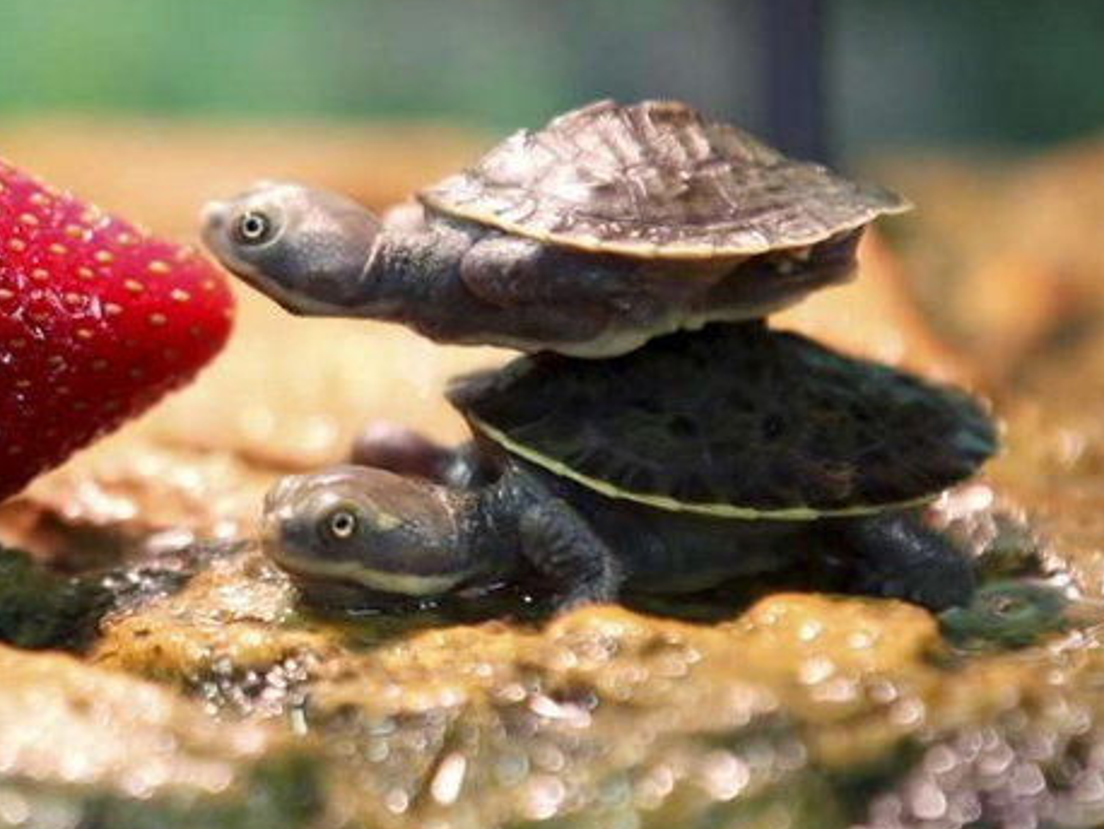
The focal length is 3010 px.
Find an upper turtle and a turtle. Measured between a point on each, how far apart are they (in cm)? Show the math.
Upper turtle: at (567, 237), depth: about 15.0 cm
Turtle: at (652, 480), depth: about 15.2 cm
Difference across the image: about 1.3 cm
Depth difference = 15.2 - 15.0 = 0.2 cm
Straight-line distance = sqrt(difference across the image^2 + depth difference^2) = sqrt(1.3^2 + 0.2^2) = 1.3 cm
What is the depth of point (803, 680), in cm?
14.2
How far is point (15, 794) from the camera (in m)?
0.14
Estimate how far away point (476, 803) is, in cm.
14.0
